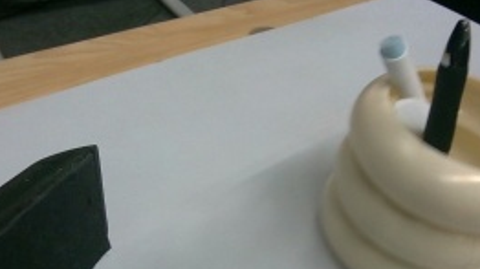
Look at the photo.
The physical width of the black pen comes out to 0.4 in.
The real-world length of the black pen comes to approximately 2.0 in.
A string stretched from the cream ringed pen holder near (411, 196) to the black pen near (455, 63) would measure 2.4 in.
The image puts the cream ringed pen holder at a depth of 6.9 in.
